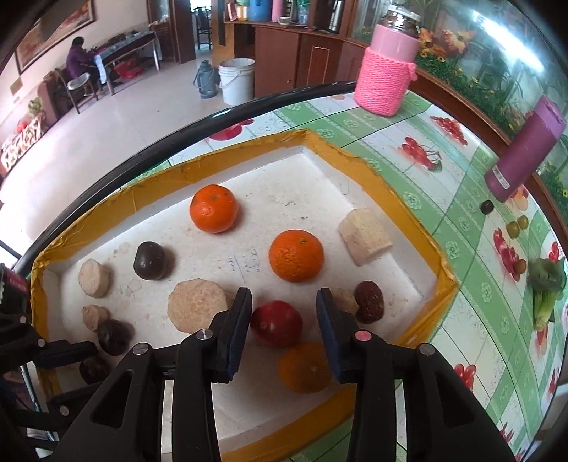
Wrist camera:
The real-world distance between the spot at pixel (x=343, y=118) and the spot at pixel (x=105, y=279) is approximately 32.2 centimeters.
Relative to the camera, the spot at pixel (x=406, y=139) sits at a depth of 25.3 centimeters.
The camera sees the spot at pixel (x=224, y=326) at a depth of 8.4 centimeters.
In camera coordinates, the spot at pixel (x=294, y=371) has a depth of 10.0 centimeters.
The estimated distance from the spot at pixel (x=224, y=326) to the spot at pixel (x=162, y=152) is 20.1 centimeters.
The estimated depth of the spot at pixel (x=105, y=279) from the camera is 12.6 centimeters.
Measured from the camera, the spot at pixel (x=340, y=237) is 16.7 centimeters away.
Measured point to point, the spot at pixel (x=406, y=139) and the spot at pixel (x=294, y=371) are 31.1 centimeters apart.
